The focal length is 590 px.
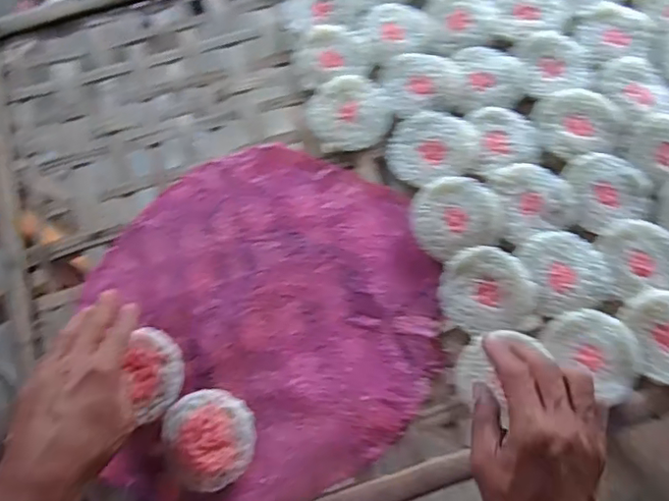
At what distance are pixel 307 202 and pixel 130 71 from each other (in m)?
0.256

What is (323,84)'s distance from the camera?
60.0 cm

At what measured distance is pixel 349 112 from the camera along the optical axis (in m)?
0.584

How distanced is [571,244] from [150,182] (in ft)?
1.319

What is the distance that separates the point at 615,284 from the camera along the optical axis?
0.510 meters

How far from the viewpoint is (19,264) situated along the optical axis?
1.833ft

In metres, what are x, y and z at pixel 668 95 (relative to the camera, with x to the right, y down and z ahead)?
(0.319, -0.148, 0.564)

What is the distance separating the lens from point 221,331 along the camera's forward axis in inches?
20.82

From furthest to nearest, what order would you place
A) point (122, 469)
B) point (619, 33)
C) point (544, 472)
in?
point (619, 33), point (122, 469), point (544, 472)

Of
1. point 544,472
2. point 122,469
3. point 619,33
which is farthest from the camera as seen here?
point 619,33

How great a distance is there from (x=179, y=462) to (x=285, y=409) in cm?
9.8

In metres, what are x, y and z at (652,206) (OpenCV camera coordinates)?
(0.290, -0.040, 0.537)

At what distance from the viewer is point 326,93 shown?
23.42 inches

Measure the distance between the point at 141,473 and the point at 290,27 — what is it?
46.0cm

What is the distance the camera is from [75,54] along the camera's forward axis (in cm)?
64.2

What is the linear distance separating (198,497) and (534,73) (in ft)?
1.644

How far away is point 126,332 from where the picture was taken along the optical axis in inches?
18.64

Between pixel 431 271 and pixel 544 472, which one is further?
pixel 431 271

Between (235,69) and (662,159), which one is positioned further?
(235,69)

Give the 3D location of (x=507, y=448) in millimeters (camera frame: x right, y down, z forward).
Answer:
(115, 131, 391)

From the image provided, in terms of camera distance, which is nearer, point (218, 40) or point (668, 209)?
point (668, 209)

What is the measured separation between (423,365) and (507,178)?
0.623 ft

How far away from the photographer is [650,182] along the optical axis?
0.539 m
